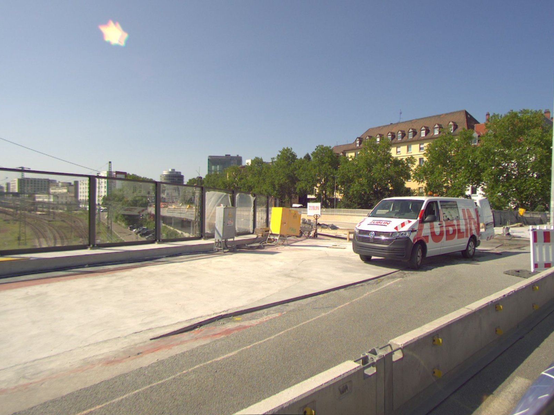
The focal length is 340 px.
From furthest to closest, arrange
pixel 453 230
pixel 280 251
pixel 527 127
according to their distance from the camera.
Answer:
pixel 527 127 → pixel 280 251 → pixel 453 230

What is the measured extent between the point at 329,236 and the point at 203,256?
11.7 m

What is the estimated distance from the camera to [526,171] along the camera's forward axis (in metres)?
50.3

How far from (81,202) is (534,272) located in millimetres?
10700

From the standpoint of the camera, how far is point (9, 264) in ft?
22.6

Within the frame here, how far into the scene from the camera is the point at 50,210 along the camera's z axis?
26.6 ft

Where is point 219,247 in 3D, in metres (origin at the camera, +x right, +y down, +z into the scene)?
(-1.85, 1.24, 11.06)

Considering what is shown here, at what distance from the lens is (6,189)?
7.40 meters

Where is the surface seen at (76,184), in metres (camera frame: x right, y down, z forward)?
(-5.02, -0.56, 8.57)

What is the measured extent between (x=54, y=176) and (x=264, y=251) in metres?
6.33

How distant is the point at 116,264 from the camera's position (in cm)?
821

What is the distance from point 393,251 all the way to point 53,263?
8.05 m

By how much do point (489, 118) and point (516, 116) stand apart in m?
4.55

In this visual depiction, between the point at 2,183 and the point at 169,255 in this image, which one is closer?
the point at 2,183

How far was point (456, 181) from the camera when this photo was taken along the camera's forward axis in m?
56.6

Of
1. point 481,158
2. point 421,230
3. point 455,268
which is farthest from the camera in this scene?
point 481,158

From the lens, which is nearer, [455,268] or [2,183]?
[2,183]

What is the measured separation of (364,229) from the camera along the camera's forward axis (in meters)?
9.80

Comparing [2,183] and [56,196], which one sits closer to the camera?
[2,183]

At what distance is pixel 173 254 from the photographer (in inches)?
397

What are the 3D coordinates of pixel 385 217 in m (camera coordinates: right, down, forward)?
(3.09, 0.27, 9.80)

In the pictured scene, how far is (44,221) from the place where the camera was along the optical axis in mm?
7999

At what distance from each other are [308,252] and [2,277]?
8.08m
